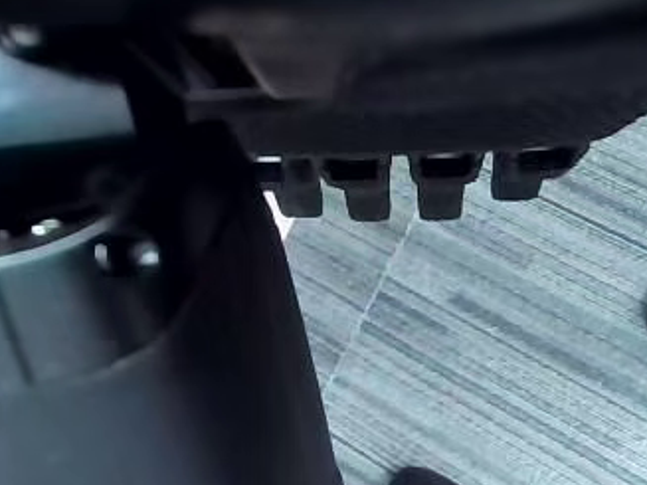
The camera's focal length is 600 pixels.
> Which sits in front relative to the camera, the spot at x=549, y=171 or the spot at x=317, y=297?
the spot at x=549, y=171
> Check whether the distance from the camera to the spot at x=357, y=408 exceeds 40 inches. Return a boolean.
false
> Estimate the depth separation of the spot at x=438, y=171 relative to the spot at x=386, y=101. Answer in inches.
about 1.6 inches
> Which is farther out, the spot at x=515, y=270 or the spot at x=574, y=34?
the spot at x=515, y=270
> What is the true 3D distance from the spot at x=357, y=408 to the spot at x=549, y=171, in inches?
about 20.9 inches
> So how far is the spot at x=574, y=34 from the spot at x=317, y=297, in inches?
about 22.6 inches
